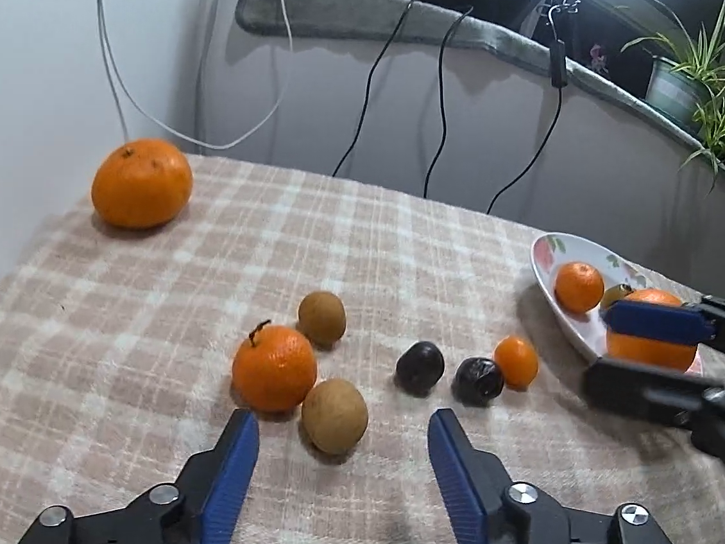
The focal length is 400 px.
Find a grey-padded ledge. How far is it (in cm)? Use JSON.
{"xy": [351, 18], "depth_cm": 37.3}
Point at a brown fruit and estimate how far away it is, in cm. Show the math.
Pixel: (333, 415)
Edge pixels: (312, 448), (355, 386)
Apparent span = sqrt((355 - 312)**2 + (448 - 386)**2) = 75 px
Physical span ~ 3.0 cm
Depth = focal length * physical span / apparent span = 400 * 3.0 / 75 = 16.0 cm
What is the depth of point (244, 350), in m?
0.157
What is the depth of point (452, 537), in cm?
13.6
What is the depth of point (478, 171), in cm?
50.8
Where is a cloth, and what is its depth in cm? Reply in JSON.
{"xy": [158, 307], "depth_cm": 19.6}
